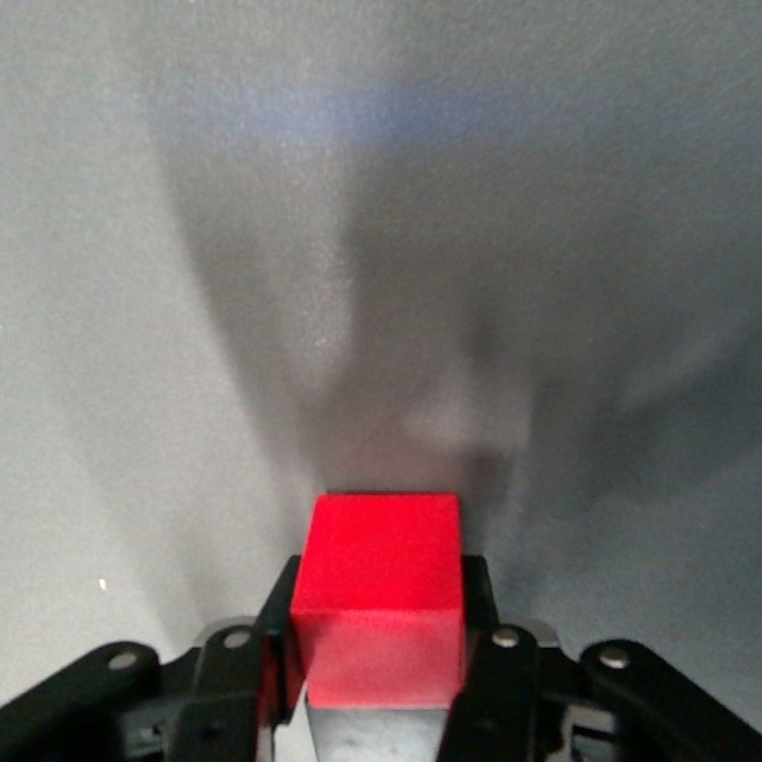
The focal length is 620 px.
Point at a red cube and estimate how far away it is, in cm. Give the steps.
Pixel: (378, 591)
Edge pixels: (378, 494), (378, 708)
Size in pixels = 708 − 494 = 214 px
Physical size ≈ 4.7 cm
Depth = focal length × physical size ÷ size in pixels = 620 × 4.7 ÷ 214 = 13.6 cm
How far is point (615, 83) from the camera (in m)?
0.101
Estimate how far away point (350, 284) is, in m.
0.124
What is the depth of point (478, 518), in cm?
15.5
